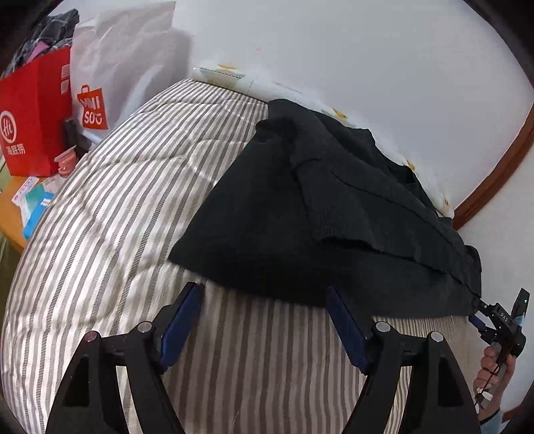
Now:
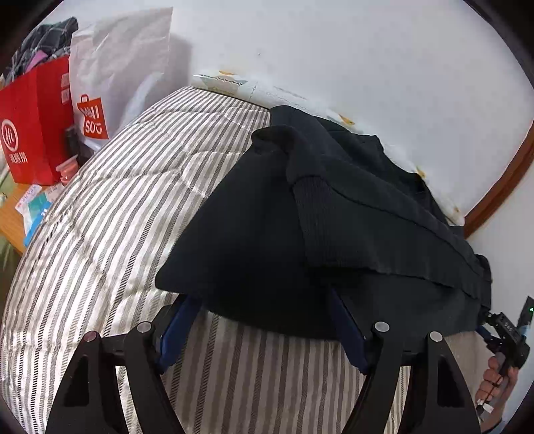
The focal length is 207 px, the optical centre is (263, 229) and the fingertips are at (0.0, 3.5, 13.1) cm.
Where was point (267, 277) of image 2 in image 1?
[274, 249]
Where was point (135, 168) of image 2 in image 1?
[143, 153]
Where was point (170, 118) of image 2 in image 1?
[173, 108]
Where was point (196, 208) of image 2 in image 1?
[204, 190]
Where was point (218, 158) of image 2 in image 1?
[221, 146]
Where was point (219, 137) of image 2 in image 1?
[221, 127]
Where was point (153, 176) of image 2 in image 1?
[161, 161]
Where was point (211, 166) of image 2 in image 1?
[215, 153]
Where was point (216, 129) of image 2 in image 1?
[218, 119]
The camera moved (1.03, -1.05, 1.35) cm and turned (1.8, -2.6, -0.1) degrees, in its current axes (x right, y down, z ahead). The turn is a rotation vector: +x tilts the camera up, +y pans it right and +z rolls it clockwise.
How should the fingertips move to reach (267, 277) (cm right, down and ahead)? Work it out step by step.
Same point in image 1: (274, 249)
Lens distortion: small
Without the rotation = (274, 249) rotated by (-1.8, 2.6, 0.1) degrees = (283, 256)
Shift in y = 256 - 277 = -21 px
Pixels from centre = 256 - 229 = 27 px
Depth = (focal length · move down - pixels from centre · move ahead) / shift = (207 · (-1.05) - 27 · 1.35) / (-21) = (-217.35 - 36.45) / (-21) = -253.8 / (-21) = 12.1 cm
Right of the camera = (x - centre x) · depth / focal length = (267 - 263) · 12.1 / 207 = 0.2 cm
Down from the camera = (y - centre y) · depth / focal length = (277 - 229) · 12.1 / 207 = 2.8 cm
From the fingertips = (right, down, depth) - fingertips = (0.2, 2.8, 12.1) - (0.0, 3.5, 13.1) = (0.2, -0.7, -1.0) cm
Between the fingers? yes
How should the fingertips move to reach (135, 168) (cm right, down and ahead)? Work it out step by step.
Same point in image 1: (143, 153)
Lens distortion: large, but it mostly cancels out here
Without the rotation = (143, 153) rotated by (-1.8, 2.6, 0.1) degrees = (157, 162)
Shift in x = 157 - 135 = 22 px
Pixels from centre = 157 - 263 = -106 px
Depth = (focal length · move right - pixels from centre · move ahead) / shift = (207 · 1.03 - (-106) · 1.35) / 22 = (213.21 - (-143.1)) / 22 = 356.31 / 22 = 16.2 cm
Right of the camera ≈ -12.2 cm
Down from the camera ≈ -5.8 cm
From the fingertips = (right, down, depth) - fingertips = (-12.2, -5.8, 16.2) - (0.0, 3.5, 13.1) = (-12.2, -9.3, 3.1) cm
Between the fingers? no
